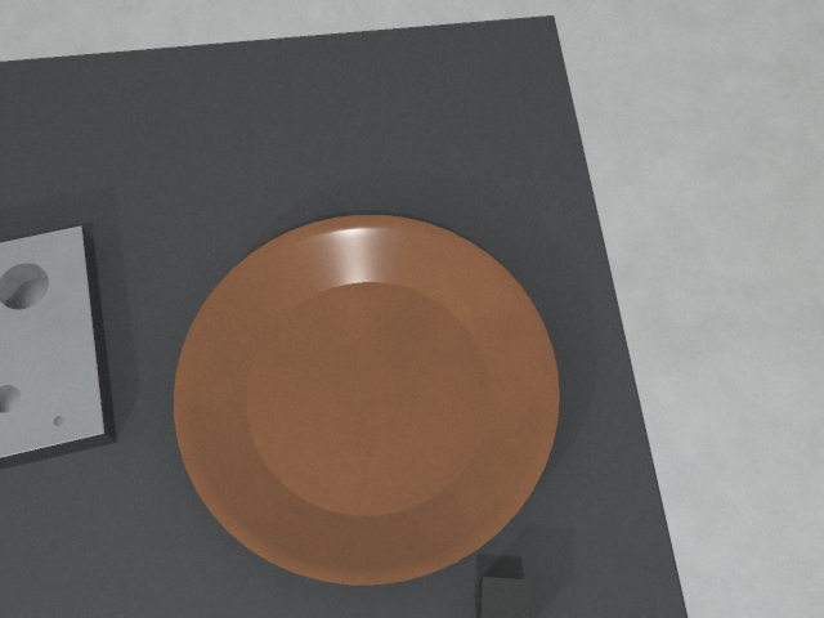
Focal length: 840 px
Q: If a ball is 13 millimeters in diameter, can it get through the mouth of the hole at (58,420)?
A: no
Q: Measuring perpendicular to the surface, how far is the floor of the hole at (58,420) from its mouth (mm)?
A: 3 millimeters
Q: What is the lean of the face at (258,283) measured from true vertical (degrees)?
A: 62°
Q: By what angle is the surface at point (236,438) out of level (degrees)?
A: 27°
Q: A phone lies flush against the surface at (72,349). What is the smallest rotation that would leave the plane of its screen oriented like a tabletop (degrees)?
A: 0°
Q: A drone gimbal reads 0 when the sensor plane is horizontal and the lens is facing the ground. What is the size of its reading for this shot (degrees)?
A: 23°
